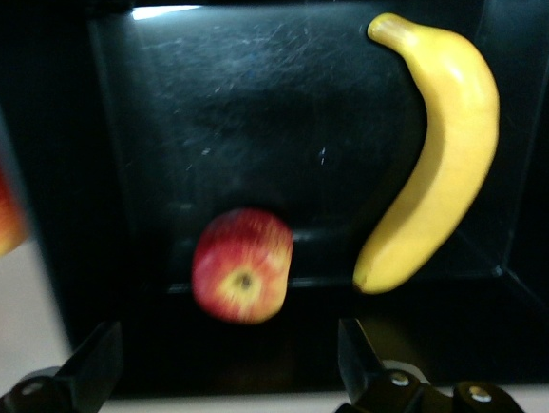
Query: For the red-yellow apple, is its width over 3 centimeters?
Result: yes
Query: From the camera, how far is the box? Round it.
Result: 25 centimeters
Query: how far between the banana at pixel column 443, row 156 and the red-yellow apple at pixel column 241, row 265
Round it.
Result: 14 centimeters
